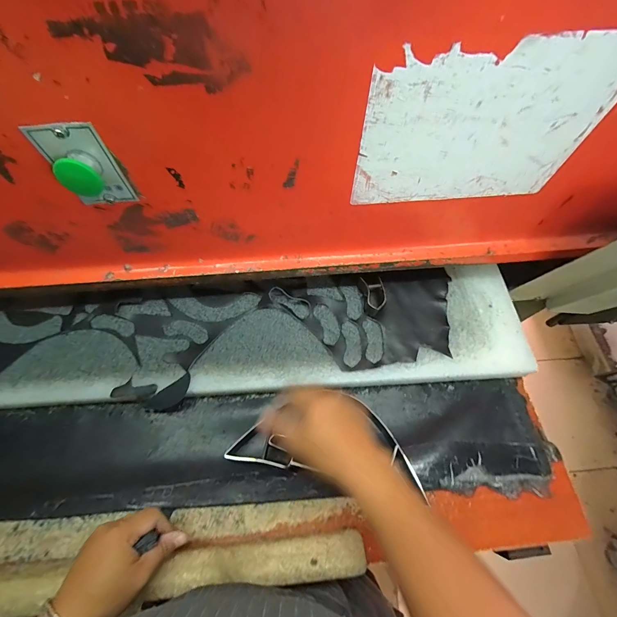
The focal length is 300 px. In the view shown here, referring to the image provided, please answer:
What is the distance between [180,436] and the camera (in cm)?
44.8

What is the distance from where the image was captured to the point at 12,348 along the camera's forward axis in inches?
17.75

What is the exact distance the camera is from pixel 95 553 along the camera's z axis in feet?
0.957

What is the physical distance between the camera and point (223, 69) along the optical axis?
0.241 m

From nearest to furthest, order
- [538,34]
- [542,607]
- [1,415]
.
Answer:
1. [538,34]
2. [1,415]
3. [542,607]

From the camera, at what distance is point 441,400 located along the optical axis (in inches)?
19.06

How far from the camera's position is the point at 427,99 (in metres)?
0.278

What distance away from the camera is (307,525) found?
1.296 feet

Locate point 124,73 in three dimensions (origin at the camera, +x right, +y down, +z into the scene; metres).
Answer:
(-0.145, -0.185, 0.240)

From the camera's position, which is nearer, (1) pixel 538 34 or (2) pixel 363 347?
(1) pixel 538 34

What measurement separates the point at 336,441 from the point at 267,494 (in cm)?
16.5

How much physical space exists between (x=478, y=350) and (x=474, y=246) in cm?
16.7

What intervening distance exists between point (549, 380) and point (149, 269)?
197.6 centimetres

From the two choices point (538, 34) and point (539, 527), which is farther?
point (539, 527)

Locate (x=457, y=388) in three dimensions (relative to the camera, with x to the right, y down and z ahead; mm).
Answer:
(241, 130, 494)

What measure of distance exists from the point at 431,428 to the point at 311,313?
0.836 ft

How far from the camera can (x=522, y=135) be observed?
32.1cm

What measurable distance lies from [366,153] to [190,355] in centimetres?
36.9

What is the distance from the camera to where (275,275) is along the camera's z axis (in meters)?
0.472

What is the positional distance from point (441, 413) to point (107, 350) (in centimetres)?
52.2

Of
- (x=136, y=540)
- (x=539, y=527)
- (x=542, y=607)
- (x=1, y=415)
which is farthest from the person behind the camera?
(x=542, y=607)

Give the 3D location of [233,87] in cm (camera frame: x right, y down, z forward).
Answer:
(-6.3, -18.6, 25.6)

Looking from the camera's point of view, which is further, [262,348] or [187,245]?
[262,348]
